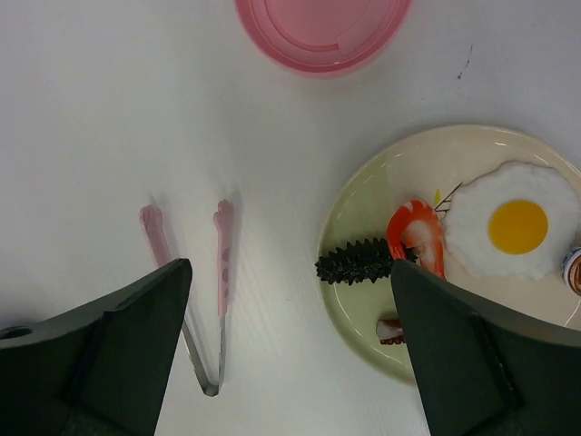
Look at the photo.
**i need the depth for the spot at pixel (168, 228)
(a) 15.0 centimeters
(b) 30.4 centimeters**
b

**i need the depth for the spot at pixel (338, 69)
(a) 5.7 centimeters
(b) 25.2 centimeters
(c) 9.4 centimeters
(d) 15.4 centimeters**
b

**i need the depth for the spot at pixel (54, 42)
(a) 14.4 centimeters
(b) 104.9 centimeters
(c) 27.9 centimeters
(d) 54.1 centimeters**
c

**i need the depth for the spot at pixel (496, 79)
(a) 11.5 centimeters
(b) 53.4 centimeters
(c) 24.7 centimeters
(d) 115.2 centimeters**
c

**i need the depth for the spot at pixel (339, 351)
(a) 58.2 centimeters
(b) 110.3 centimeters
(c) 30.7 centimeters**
c

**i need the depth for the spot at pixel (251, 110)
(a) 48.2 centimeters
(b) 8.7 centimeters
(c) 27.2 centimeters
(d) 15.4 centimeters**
c

